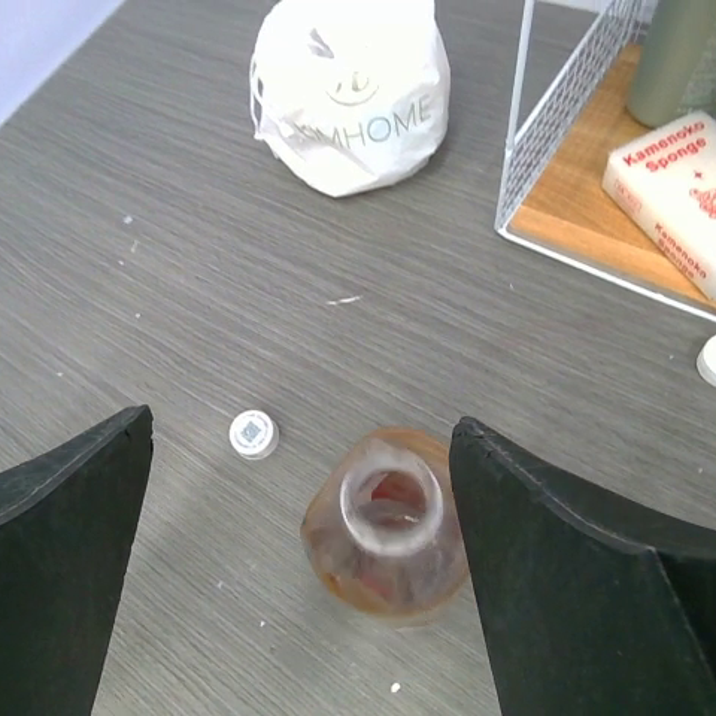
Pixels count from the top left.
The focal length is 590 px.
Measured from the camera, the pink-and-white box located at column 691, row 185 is 0.34 m away.
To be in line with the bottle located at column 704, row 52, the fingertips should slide 0.23 m to the right.
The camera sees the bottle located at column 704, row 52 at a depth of 0.34 m.
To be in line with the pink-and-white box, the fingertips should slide 0.23 m to the right.
